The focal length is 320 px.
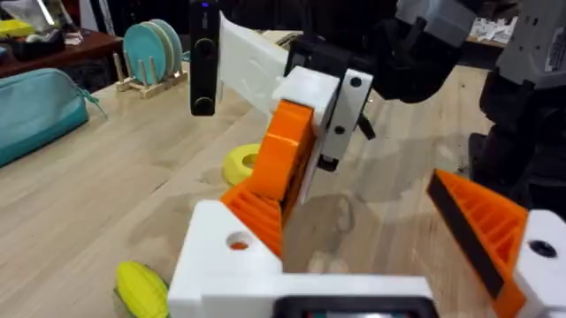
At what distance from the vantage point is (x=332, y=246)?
1.174 feet

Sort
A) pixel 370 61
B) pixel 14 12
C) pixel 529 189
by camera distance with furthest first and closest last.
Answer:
pixel 14 12, pixel 529 189, pixel 370 61

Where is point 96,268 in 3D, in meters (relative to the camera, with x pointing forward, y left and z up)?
(0.329, 0.188, -0.109)

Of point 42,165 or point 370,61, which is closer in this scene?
point 370,61

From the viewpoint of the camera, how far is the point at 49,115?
0.502 m

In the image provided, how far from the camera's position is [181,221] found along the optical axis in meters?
0.384

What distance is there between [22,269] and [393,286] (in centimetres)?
37.8

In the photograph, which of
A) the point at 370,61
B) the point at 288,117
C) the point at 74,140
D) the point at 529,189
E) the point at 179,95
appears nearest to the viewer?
the point at 288,117

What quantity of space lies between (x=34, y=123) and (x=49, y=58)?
33.32 inches

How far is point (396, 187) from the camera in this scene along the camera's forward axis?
1.456 feet

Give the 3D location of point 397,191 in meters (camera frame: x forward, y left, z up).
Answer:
(0.437, -0.159, -0.039)

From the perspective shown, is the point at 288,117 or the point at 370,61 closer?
the point at 288,117

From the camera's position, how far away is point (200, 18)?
0.273 meters

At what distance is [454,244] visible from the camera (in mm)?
365

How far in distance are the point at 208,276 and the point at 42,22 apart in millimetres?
1666

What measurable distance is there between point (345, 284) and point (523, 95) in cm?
35.0

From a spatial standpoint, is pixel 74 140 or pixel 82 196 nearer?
pixel 82 196

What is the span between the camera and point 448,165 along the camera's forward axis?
0.487m

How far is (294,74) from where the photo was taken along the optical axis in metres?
0.191

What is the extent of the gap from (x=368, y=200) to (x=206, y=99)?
24.2 cm

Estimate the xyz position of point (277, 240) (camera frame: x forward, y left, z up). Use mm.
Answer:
(144, 1, -35)

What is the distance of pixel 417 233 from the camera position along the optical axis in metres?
0.376

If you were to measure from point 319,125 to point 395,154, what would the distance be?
0.372m
